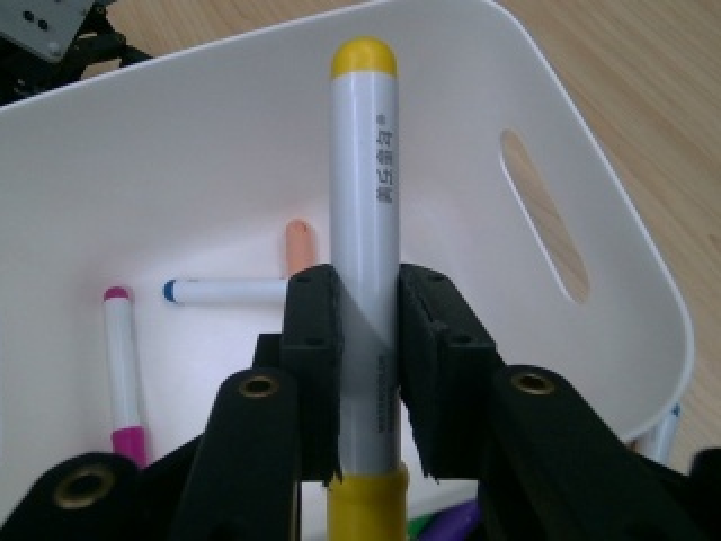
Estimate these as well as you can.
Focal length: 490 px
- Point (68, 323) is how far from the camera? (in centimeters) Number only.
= 26.8
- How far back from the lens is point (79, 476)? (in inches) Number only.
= 2.2
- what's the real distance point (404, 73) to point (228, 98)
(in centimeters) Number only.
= 8.6
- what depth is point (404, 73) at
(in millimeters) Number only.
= 241
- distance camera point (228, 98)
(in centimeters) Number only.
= 22.0
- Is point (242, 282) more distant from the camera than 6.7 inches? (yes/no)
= yes
